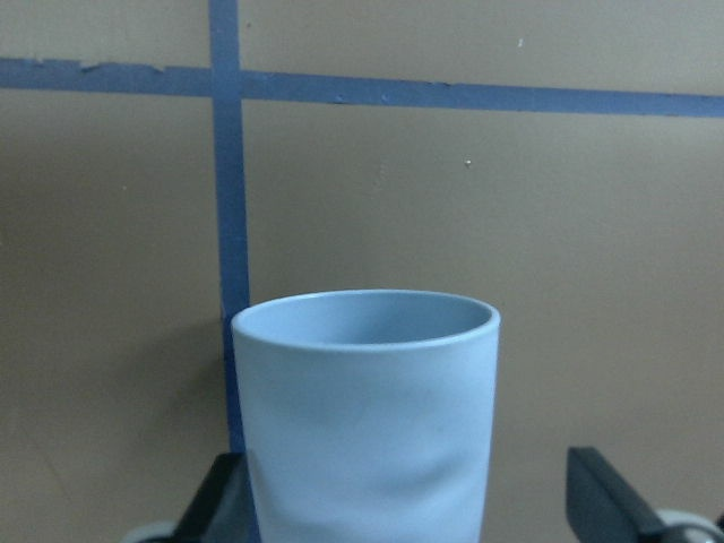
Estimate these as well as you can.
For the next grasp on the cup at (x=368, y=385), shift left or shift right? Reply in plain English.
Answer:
The side of the gripper that the cup at (x=368, y=385) is on is the left.
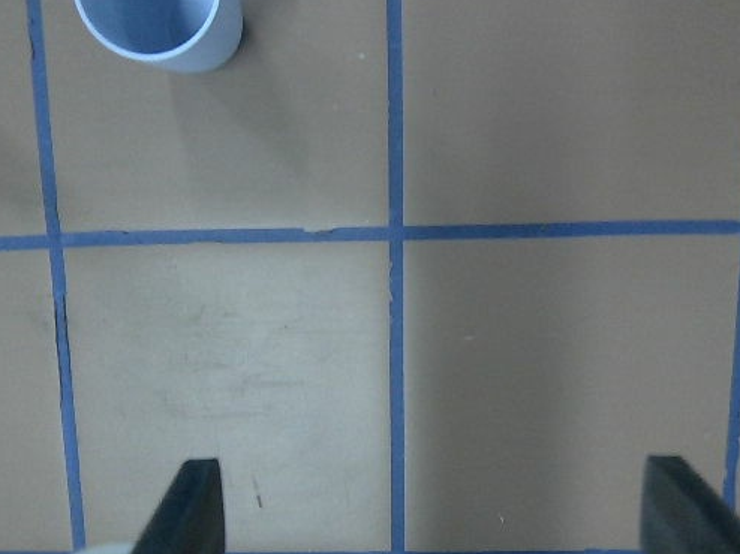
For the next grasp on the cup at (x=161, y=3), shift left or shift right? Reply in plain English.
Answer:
The side of the gripper that the cup at (x=161, y=3) is on is the left.
